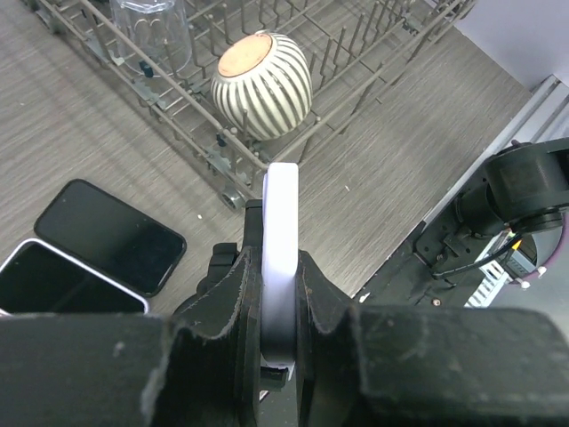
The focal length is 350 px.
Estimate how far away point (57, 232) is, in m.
0.362
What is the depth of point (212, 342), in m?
0.042
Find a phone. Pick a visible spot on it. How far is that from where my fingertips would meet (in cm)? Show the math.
Where the fingertips would meet: at (277, 258), depth ~ 14.9 cm
Phone: at (85, 221), depth ~ 37.0 cm
Forward = object depth - fingertip depth = 37.0 - 14.9 = 22.1 cm
Right of the fingertips ~ -21.0 cm
Down from the fingertips ~ -1.1 cm
Distance = sqrt(forward**2 + right**2 + down**2) = sqrt(22.1**2 + (-21.0)**2 + (-1.1)**2) = 30.5 cm
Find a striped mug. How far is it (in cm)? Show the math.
Location: (261, 77)
Edges: (238, 42), (288, 131)
Apparent span = sqrt((288 - 238)**2 + (131 - 42)**2) = 102 px
Real span ~ 9.7 cm
Distance = focal length * real span / apparent span = 350 * 9.7 / 102 = 33.3 cm
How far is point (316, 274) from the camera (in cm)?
11.0
